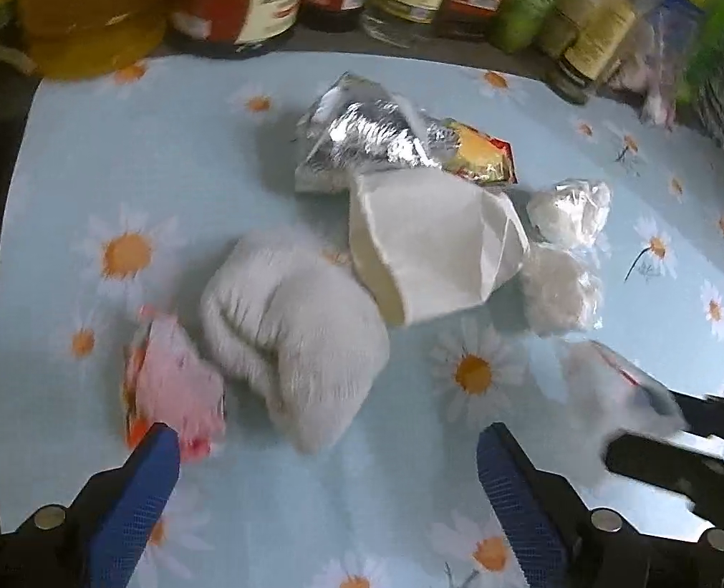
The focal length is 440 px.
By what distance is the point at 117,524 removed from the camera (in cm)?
7.1

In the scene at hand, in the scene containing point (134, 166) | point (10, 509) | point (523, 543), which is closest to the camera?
point (523, 543)

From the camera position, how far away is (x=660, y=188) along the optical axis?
0.379 meters

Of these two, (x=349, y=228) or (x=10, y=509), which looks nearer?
(x=10, y=509)

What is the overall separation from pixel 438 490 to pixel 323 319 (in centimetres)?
10.7

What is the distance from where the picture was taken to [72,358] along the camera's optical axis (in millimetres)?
180

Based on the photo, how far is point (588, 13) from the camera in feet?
1.085

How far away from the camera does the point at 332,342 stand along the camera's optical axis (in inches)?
6.84

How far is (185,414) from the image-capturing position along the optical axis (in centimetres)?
15.5

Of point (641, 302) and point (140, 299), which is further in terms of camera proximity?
point (641, 302)

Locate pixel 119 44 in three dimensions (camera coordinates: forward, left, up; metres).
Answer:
(0.245, 0.169, 0.182)

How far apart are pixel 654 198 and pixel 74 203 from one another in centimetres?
48.4

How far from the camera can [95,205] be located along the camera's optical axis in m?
0.214

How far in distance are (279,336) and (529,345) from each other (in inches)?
6.15

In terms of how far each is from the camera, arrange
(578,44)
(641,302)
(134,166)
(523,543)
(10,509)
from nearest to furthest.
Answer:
(523,543)
(10,509)
(134,166)
(641,302)
(578,44)

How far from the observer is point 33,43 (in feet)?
0.689

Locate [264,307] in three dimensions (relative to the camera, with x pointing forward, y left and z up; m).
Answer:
(0.174, 0.039, -0.005)

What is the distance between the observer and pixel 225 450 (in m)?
0.185

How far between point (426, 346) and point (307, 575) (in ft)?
0.431

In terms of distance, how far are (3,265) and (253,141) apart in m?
0.168

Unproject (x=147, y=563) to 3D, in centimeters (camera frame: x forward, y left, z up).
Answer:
(15.3, 9.4, -12.0)

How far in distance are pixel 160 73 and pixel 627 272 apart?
38.2 centimetres

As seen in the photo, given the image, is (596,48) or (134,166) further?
(596,48)
